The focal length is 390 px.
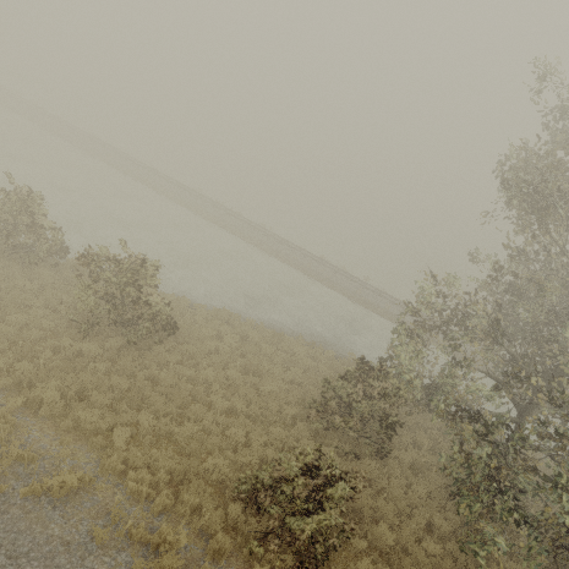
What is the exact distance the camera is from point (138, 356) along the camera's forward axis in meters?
13.7

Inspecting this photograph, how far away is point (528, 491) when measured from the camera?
1123cm

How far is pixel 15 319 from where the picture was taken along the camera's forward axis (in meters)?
12.5

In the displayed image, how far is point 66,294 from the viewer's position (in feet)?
49.8

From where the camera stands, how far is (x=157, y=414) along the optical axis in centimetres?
1151

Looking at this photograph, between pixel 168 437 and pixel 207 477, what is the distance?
1681 millimetres

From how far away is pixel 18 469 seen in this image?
8.55m

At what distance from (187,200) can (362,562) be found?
33.1 meters

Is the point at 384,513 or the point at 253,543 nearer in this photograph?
the point at 253,543

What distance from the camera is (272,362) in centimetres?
1703

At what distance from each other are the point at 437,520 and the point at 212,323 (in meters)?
10.9

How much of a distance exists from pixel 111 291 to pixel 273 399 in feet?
20.6

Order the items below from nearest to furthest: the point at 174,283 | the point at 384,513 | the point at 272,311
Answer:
the point at 384,513 < the point at 174,283 < the point at 272,311

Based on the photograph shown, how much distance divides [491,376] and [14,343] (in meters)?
15.1

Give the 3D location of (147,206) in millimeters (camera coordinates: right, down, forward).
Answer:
(-10818, -6245, 32667)

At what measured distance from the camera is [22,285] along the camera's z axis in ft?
46.4

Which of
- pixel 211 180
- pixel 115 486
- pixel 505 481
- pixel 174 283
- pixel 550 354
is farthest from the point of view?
pixel 211 180

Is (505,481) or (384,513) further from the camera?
(384,513)

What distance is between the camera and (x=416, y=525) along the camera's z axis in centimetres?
1120

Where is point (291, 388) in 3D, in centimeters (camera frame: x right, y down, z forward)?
(34, 410, 1536)

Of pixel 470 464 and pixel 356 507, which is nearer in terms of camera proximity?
pixel 470 464
